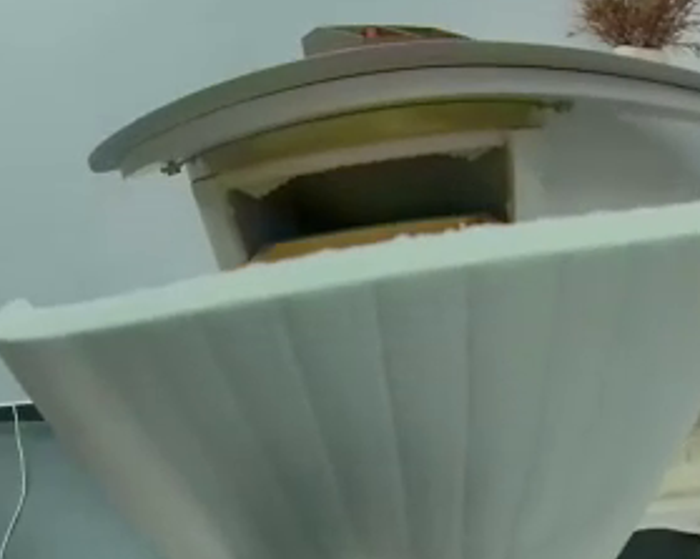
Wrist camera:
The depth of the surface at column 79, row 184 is 95.0 cm.
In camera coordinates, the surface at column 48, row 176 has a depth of 95.3 cm.
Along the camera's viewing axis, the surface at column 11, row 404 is 128.7 cm out.
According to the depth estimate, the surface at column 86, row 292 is 106.8 cm from the camera.
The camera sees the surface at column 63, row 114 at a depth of 88.7 cm.
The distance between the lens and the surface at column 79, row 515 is 83.7 cm.
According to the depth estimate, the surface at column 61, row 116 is 88.9 cm from the camera.
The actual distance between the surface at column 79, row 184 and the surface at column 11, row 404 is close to 112.5 cm.
